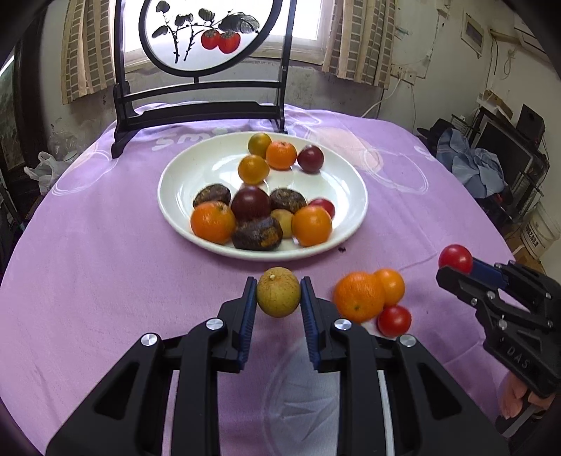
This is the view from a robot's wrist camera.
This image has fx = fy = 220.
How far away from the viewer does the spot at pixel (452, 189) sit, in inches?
13.7 inches
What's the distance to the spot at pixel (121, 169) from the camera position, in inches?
11.1 inches
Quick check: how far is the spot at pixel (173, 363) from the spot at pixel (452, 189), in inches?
20.6 inches
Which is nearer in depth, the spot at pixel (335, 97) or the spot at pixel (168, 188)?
The spot at pixel (168, 188)
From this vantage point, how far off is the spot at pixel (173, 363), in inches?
2.5 inches
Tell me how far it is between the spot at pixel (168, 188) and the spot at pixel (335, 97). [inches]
40.5 inches
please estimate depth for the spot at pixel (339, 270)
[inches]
8.2 inches
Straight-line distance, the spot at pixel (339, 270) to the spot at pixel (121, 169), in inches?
14.3 inches
